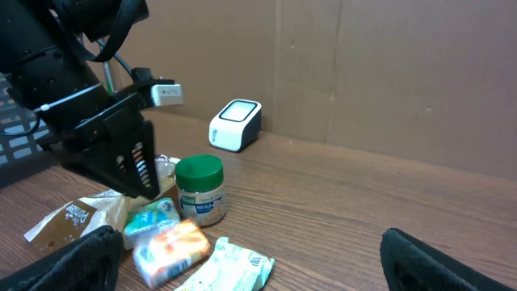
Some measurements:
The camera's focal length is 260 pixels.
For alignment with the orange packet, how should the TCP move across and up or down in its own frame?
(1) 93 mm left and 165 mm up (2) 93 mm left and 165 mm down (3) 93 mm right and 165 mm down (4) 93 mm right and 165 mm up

(2) 93 mm left and 165 mm down

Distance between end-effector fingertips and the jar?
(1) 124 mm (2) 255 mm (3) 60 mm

(2) 255 mm

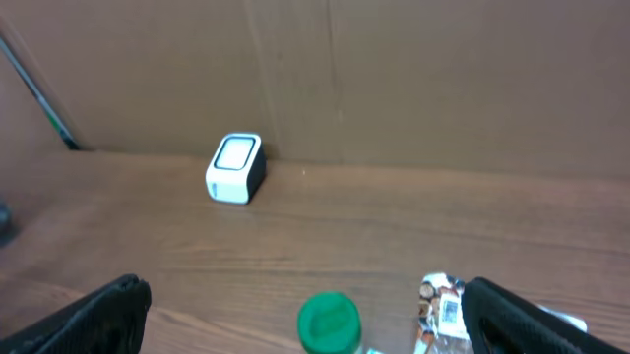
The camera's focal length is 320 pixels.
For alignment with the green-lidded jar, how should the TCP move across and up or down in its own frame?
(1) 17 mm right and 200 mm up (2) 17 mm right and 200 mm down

(2) 17 mm right and 200 mm down

